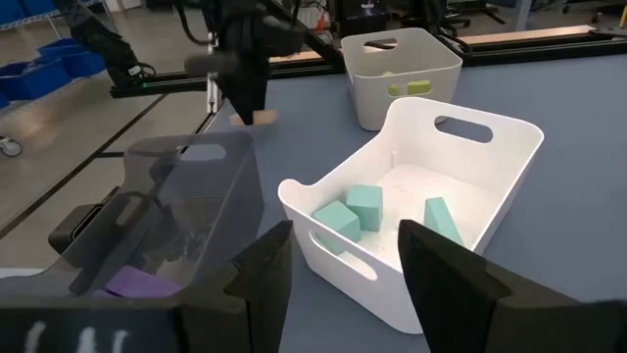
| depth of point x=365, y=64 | 53 cm |
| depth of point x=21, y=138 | 255 cm |
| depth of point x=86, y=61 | 279 cm |
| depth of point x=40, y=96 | 254 cm |
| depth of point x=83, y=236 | 26 cm |
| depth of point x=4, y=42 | 306 cm |
